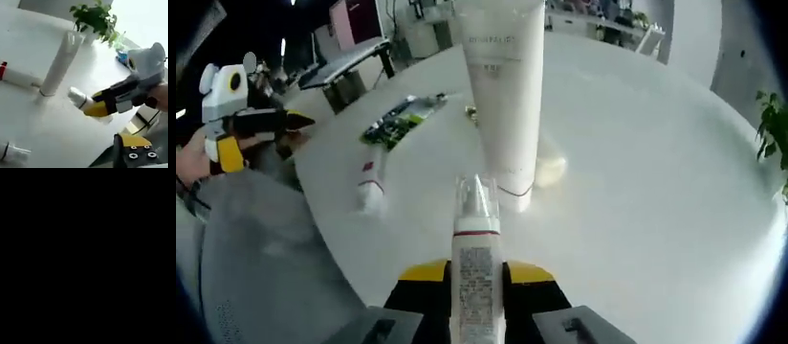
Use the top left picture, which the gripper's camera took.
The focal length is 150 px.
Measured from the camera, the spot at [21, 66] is 17.2 inches away.
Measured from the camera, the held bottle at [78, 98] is 12.4 inches away.
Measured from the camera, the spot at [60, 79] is 12.7 inches away.
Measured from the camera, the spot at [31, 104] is 13.2 inches away.
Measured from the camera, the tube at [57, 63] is 11.7 inches away.
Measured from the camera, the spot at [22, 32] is 26.9 inches away.
